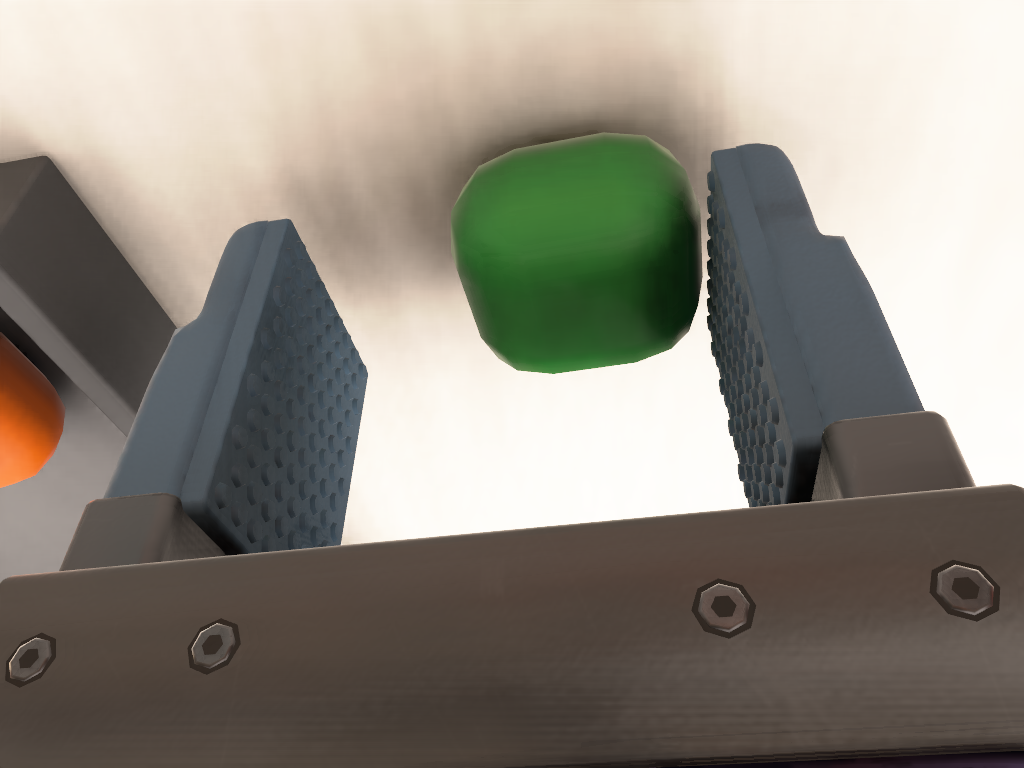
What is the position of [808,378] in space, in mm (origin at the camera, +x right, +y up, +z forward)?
(31, 1, 83)

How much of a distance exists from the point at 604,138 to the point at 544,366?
0.124 ft

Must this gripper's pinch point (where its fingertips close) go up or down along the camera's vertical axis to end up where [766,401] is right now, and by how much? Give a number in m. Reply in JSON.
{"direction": "down", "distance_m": 0.020}

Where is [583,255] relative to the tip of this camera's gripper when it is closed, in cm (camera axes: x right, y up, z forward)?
(1.0, 0.1, -1.8)

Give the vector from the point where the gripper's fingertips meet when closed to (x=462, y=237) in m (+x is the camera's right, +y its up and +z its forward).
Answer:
(-0.008, 0.004, -0.012)

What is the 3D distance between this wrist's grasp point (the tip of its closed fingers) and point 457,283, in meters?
0.025

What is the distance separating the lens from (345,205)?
0.454 feet

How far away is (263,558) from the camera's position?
0.238 feet

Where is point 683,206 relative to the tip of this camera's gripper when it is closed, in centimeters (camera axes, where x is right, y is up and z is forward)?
(2.4, 0.8, -1.7)

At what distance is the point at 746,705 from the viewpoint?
5.6cm

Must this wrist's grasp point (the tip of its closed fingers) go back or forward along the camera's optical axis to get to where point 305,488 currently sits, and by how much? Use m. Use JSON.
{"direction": "back", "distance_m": 0.018}

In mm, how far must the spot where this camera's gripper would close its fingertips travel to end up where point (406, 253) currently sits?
27

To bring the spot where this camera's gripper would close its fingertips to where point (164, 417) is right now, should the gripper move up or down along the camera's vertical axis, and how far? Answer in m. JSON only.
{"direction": "down", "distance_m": 0.022}

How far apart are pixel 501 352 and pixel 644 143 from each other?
40mm

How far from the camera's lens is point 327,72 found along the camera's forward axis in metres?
0.119

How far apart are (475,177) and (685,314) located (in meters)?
0.040

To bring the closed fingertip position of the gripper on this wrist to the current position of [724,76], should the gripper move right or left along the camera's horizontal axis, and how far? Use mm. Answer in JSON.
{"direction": "right", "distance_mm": 32}

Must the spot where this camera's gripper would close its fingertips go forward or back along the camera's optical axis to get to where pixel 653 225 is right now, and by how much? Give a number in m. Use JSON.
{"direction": "back", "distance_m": 0.019}

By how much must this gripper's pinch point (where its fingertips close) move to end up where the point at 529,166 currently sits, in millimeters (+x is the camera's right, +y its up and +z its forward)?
(2, 14, -15)

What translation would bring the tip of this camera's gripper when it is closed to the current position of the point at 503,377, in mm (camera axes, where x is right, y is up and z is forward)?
(-2, -16, 44)
